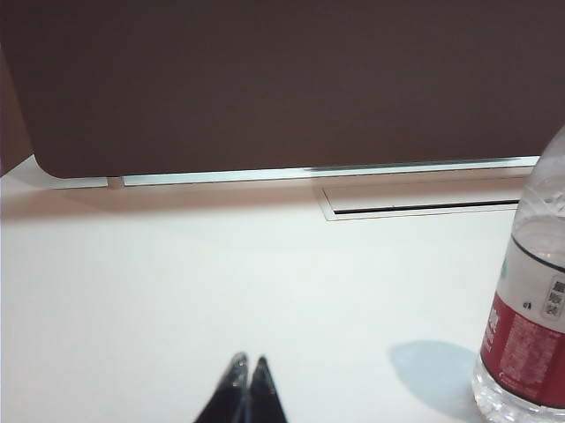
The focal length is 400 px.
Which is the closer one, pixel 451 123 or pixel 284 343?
pixel 284 343

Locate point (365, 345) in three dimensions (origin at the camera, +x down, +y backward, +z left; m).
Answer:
(0.109, -0.330, -0.062)

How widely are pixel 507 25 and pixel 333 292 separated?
1.530 ft

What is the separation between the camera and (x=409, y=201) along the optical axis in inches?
22.65

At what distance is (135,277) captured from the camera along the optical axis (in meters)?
0.419

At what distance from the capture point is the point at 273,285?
40.4 cm

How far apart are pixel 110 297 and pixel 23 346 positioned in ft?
0.261

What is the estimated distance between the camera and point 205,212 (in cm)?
55.1

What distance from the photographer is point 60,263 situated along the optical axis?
1.460 ft

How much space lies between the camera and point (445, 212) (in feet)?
1.779

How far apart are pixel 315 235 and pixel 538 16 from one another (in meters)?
0.446

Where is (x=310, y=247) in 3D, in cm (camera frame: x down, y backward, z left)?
(4.1, -46.8, -2.4)

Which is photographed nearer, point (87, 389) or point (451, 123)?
point (87, 389)

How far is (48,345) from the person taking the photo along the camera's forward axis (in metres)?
0.332

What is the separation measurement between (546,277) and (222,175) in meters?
0.514

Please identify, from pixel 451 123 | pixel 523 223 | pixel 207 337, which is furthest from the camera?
pixel 451 123

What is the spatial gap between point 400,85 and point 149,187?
1.361 feet

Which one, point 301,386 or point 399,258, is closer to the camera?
point 301,386

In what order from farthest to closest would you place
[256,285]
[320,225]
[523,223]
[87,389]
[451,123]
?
[451,123] → [320,225] → [256,285] → [87,389] → [523,223]

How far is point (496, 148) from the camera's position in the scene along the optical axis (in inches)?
26.29

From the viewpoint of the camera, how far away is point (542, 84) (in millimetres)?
617

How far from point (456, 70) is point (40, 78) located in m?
0.587

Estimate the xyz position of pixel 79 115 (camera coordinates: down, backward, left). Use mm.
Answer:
(-138, -574, 300)
